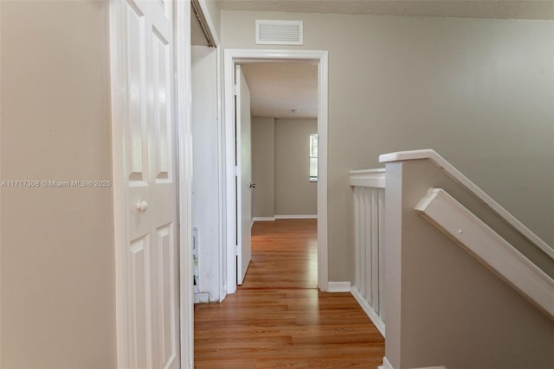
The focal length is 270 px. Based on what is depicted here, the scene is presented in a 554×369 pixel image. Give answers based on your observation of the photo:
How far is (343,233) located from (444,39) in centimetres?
201

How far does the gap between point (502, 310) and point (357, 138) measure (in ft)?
5.20

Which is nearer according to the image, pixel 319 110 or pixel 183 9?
pixel 183 9

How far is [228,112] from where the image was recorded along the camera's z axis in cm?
235

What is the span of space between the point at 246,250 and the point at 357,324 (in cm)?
131

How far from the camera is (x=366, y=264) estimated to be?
2.12 metres

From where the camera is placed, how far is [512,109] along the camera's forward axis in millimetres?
2529

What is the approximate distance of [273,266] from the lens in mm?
3061

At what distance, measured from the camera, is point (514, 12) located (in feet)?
7.93

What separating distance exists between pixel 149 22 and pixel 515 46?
125 inches

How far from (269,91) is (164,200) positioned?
367 centimetres

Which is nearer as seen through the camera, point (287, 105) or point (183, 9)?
point (183, 9)

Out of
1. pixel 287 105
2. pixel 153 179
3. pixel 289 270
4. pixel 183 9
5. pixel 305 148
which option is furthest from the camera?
pixel 305 148

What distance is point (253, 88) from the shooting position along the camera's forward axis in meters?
4.32

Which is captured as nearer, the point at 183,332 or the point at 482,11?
the point at 183,332

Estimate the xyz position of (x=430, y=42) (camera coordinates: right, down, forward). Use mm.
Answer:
(1407, -1300, 2486)

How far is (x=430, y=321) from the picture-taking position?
128 centimetres

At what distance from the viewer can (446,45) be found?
8.19 ft

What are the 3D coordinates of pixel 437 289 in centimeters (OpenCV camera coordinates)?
(75, 50, 128)

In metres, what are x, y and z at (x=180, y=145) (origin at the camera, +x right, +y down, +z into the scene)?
(-0.48, -0.19, 1.34)

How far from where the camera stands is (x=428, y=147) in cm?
252

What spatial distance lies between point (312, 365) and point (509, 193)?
2.39 m

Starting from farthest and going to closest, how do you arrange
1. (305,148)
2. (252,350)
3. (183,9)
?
(305,148), (252,350), (183,9)
